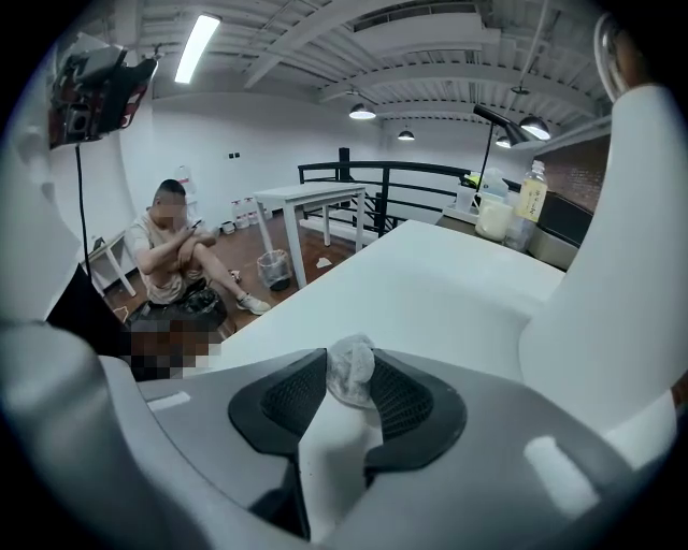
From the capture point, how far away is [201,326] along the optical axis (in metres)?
0.755

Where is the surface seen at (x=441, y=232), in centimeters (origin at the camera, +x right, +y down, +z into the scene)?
(22.4, -9.5, 34.3)

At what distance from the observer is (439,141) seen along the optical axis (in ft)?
12.184

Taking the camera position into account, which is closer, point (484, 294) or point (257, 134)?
point (484, 294)

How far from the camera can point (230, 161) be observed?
2.347 metres

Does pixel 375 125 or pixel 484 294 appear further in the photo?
pixel 375 125

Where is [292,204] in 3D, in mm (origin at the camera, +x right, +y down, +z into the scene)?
(-321, -418, 924)

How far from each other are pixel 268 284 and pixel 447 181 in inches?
211.22

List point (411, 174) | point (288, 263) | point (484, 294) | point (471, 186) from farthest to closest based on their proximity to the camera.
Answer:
point (411, 174) > point (288, 263) > point (471, 186) > point (484, 294)

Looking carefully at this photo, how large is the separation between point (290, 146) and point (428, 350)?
173.16 inches

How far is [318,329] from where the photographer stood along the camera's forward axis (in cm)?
14.4

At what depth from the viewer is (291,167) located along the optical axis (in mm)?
3314

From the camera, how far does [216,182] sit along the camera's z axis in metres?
2.323

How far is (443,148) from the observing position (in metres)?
3.766

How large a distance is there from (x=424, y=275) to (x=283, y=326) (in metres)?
0.185

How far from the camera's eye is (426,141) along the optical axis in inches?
155.00

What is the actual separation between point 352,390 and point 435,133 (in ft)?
20.430

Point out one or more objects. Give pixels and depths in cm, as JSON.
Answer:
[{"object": "tea bag", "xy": [352, 371], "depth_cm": 10.6}]
